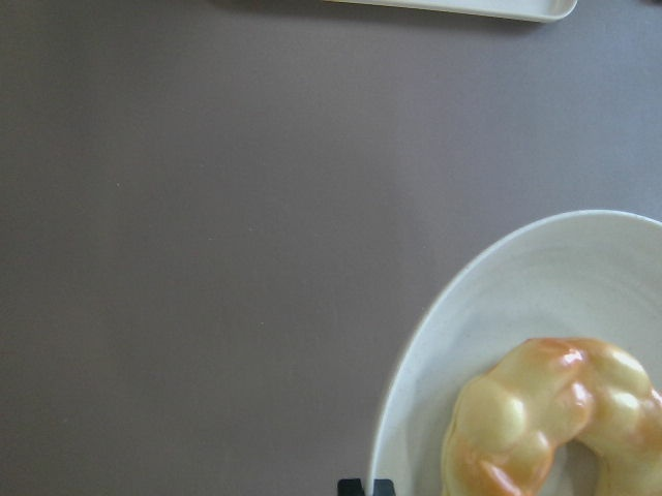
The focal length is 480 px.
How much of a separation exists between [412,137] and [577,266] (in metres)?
0.176

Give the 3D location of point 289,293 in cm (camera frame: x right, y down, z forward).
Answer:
(-2.7, 2.7, 30.4)

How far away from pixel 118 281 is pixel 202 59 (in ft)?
0.469

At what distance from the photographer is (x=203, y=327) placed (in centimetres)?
28.5

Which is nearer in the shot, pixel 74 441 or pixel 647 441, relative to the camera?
pixel 647 441

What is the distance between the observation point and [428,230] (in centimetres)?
34.1

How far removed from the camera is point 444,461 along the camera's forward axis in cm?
16.8

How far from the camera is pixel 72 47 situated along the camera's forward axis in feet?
0.887

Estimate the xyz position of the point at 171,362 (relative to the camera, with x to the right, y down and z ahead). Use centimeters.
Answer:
(-9.2, 6.4, 27.8)

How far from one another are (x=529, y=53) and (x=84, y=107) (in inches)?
12.87

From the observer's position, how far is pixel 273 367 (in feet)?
0.977

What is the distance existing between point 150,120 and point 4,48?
82mm

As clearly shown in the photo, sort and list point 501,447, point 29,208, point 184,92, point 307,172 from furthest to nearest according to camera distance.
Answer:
point 307,172 → point 184,92 → point 29,208 → point 501,447

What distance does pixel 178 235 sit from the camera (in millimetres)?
284

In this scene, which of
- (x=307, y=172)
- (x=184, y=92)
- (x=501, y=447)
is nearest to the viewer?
(x=501, y=447)

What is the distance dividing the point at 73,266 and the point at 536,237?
0.769 feet

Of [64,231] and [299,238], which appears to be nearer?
[64,231]

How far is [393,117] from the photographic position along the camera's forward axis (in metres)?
0.338

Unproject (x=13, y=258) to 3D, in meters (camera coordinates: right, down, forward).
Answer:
(-0.169, 0.004, 0.255)

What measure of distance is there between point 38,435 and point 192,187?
15.8 centimetres

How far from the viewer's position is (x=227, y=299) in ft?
0.955

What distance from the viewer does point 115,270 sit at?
0.271m
